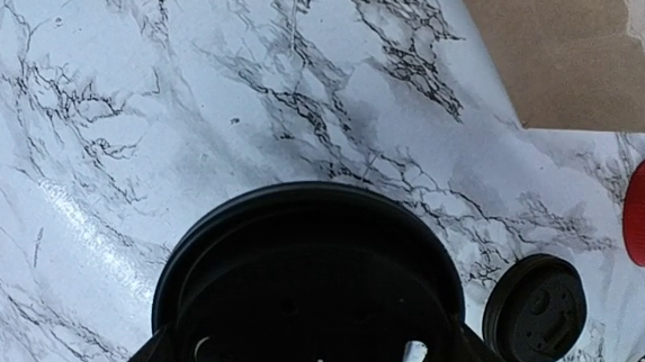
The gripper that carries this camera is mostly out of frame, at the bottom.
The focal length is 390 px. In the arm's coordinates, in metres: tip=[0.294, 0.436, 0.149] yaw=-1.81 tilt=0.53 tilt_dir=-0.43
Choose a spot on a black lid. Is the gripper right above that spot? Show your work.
Black lid: at (535, 314)
Going straight down, the gripper lands at: (311, 347)
Error right in the picture ≈ 0.170 m
Error up in the picture ≈ -0.056 m, ignoring height (the point only appears above the landing spot because of the viewpoint)
Picture right, in the arm's axes = (cos(yaw), sin(yaw)) = (cos(-1.81), sin(-1.81)) = (-0.237, -0.972)
Picture up, in the arm's axes = (-sin(yaw), cos(yaw)) = (0.972, -0.237)
Move = error right * picture right + error up * picture up = 0.170 * (-0.237, -0.972) + (-0.056) * (0.972, -0.237) = (-0.095, -0.152) m
Goal = tip + move = (0.294, 0.436) + (-0.095, -0.152) = (0.199, 0.284) m
Distance to move = sqrt((-0.095)^2 + (-0.152)^2) = 0.179 m
Lined up (within 0.02 m)? 0.179 >= 0.02, so no
